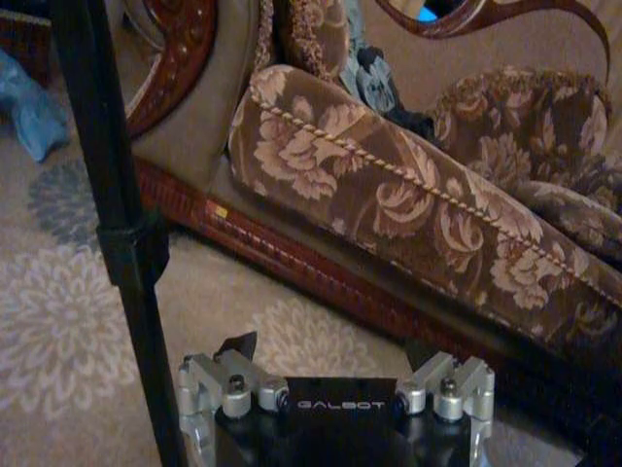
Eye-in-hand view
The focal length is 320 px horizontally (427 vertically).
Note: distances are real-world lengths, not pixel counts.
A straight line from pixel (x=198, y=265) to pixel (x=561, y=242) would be 97.4 cm long.
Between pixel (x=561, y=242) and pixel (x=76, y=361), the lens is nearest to pixel (x=76, y=361).
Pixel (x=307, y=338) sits 88.1 cm from the camera.
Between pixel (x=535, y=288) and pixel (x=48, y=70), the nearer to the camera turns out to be pixel (x=535, y=288).
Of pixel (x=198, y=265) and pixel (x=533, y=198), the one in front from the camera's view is pixel (x=198, y=265).
